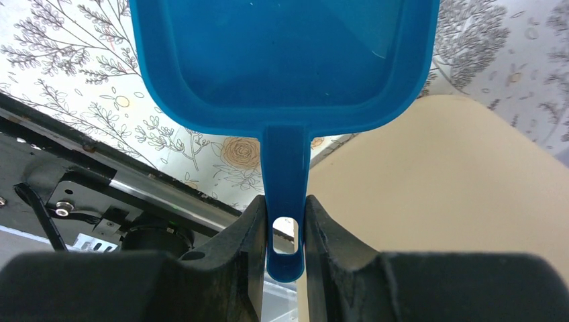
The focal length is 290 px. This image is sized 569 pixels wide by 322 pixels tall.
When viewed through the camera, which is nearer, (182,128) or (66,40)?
(66,40)

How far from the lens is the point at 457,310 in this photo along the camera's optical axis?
0.030m

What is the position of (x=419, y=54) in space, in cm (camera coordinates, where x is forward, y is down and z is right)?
(11.7, -4.5, 5.4)

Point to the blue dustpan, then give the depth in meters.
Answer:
(282, 54), 0.126 meters

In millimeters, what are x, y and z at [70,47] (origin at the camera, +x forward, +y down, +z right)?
(179, -73, -135)

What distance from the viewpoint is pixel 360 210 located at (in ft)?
0.641

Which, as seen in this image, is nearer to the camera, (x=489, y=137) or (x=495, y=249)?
(x=495, y=249)

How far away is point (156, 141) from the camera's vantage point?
0.231 m

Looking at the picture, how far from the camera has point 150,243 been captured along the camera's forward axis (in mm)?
260

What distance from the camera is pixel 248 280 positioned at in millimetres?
86

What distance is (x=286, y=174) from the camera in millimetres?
124

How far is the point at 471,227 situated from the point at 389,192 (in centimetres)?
5.1

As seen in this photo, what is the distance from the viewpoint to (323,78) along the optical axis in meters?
0.129

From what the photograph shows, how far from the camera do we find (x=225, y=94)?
13.0 cm

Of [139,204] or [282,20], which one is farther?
[139,204]

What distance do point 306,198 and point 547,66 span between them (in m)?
0.222

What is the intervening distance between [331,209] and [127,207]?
188 millimetres

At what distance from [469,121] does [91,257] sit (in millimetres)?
218
